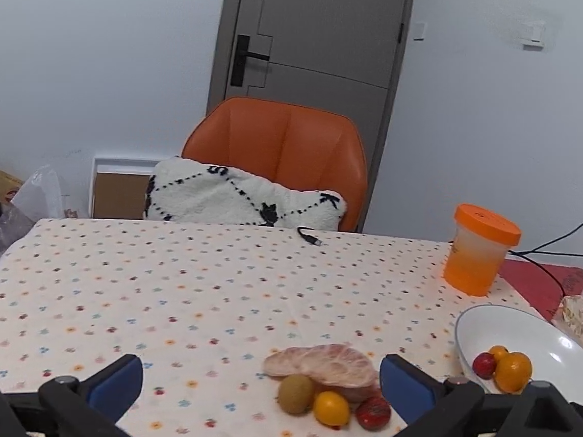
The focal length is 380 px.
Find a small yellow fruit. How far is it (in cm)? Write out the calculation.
Position in the image: (330, 407)
Edge pixels: (312, 408), (349, 408)
Size in the image = 349 − 312 = 37 px
Actual size ≈ 2.6 cm
Depth = focal length × actual size ÷ size in the image = 380 × 2.6 ÷ 37 = 26.7 cm
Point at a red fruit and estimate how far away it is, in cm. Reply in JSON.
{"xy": [373, 414], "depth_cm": 25.0}
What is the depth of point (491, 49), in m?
1.015
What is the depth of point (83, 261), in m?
0.396
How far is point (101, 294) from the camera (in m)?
0.349
